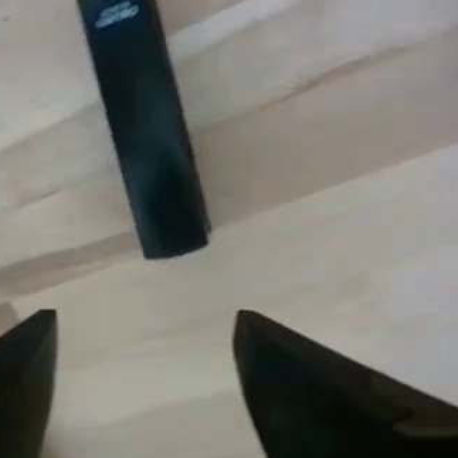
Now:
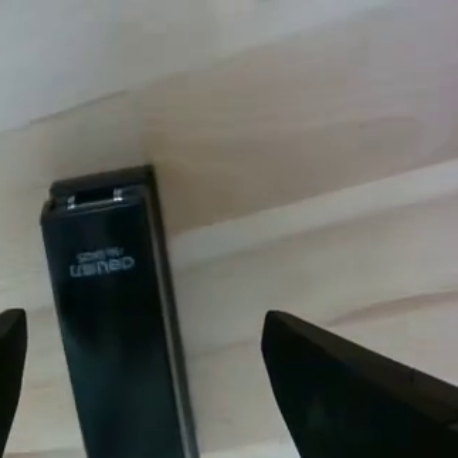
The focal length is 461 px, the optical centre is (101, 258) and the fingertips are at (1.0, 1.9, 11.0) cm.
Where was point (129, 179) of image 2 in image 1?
out of view
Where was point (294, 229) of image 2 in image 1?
[260, 16]
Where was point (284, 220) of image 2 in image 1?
[252, 9]
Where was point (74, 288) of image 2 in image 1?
[102, 41]
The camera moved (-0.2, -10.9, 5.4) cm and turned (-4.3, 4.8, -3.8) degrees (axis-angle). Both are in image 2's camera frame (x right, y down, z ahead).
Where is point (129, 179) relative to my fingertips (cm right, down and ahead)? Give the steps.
In image 1: out of view, so can't triangulate
Estimated depth ≈ 13.2 cm
Right of the camera = (x - centre x) · depth / focal length = (129 - 101) · 13.2 / 461 = 0.8 cm
Down from the camera = (y - centre y) · depth / focal length = (179 - 258) · 13.2 / 461 = -2.3 cm
Offset = (right, down, depth) - fingertips = (0.8, -2.3, 13.2) - (1.0, 1.9, 11.0) = (-0.2, -4.2, 2.2) cm
Is that point where the fingertips would close? no
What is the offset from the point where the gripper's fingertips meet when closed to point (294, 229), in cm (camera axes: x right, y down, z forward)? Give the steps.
In image 1: (260, 16)
Lens distortion: small
Without the rotation = (260, 16) rotated by (4.3, -4.8, 3.8) degrees = (241, -12)
Disparity in y = -12 - 229 = -241 px
Pixels from centre = -12 - 258 = -270 px
Depth = (focal length · move down - pixels from centre · move ahead) / disparity = (461 · (-10.9) - (-270) · 5.4) / (-241) = (-5024.9 - (-1458)) / (-241) = -3566.9 / (-241) = 14.8 cm
Right of the camera = (x - centre x) · depth / focal length = (294 - 101) · 14.8 / 461 = 6.2 cm
Down from the camera = (y - centre y) · depth / focal length = (229 - 258) · 14.8 / 461 = -0.9 cm
Offset = (right, down, depth) - fingertips = (6.2, -0.9, 14.8) - (1.0, 1.9, 11.0) = (5.2, -2.8, 3.8) cm
Is that point where the fingertips would close? no
